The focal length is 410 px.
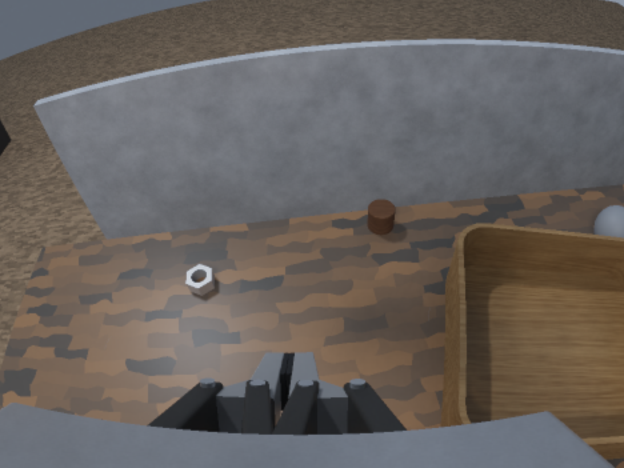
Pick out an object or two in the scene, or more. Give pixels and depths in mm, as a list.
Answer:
- ball [616, 223]: 440 mm
- cylinder [380, 216]: 513 mm
- nut [198, 275]: 504 mm
- bin [564, 338]: 406 mm

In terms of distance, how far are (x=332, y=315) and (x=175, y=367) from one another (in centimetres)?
18.8

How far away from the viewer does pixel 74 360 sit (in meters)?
0.434

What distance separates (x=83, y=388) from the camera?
0.409 m

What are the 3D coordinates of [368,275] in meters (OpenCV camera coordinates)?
(0.069, 0.050, 0.495)

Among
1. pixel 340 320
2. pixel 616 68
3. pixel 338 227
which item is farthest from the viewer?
pixel 616 68

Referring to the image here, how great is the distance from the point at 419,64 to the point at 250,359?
49.2cm

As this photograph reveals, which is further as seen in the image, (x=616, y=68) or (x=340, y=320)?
(x=616, y=68)

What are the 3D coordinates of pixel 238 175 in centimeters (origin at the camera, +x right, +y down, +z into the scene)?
(-13.4, -10.6, 73.2)

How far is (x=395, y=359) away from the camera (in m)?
0.419

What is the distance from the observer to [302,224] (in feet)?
1.833

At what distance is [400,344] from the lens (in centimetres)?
43.0

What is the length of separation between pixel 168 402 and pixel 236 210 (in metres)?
0.457

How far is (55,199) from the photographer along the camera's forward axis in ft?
5.936

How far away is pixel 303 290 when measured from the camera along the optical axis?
48.8cm

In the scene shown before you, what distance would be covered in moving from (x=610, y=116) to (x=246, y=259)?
0.769 meters

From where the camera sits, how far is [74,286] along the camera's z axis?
512mm
